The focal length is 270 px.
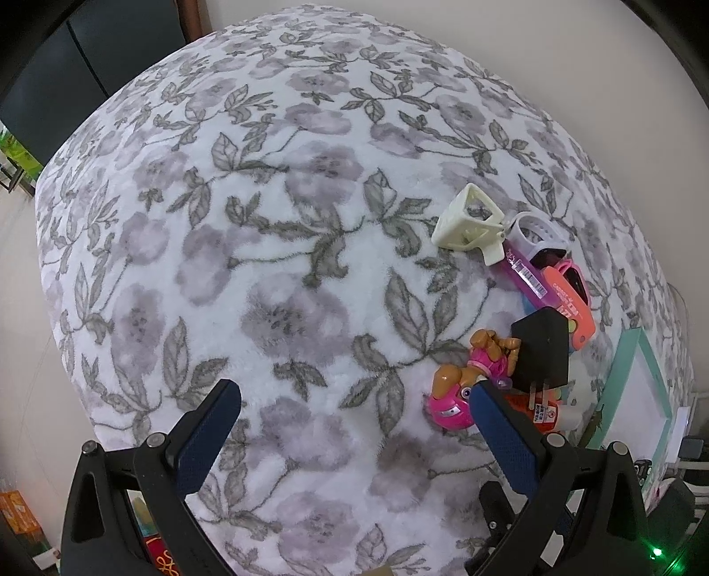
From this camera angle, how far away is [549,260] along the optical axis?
0.189m

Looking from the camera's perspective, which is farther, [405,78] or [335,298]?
[405,78]

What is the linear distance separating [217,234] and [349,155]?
12.8 cm

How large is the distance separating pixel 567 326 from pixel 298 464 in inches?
8.34

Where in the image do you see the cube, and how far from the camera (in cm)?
[465,221], 15.5 cm

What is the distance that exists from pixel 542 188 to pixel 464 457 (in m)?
0.279

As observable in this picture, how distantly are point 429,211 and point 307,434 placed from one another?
0.187 metres

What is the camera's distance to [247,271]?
18.2cm

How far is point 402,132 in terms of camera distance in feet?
0.731

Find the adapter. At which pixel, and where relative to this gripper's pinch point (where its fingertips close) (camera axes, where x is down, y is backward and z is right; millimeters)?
[540,350], offset (-4, -17, 124)

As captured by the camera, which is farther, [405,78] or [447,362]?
[405,78]

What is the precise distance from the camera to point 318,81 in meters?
0.234

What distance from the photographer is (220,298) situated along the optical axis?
0.177 meters

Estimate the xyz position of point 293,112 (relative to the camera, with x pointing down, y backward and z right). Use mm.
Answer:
(-193, -219, -61)

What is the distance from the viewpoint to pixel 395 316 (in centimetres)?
18.5

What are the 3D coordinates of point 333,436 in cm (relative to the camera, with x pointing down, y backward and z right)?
(8.7, -16.4, -1.3)

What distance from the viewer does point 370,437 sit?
0.166 metres

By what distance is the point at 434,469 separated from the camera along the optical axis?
0.539 feet

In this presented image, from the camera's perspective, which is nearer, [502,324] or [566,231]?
[502,324]
